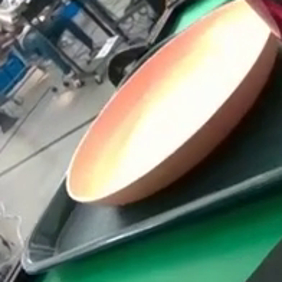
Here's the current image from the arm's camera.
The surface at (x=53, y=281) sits 16.5 in from the camera.
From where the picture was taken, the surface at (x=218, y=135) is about 13.4 in away.
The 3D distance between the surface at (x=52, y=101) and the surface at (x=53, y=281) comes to 199.8 in.
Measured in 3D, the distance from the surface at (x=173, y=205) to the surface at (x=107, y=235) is 2.9 in.
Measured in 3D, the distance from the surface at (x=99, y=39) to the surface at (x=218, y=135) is 188.1 in.
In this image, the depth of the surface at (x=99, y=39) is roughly 196.5 in.
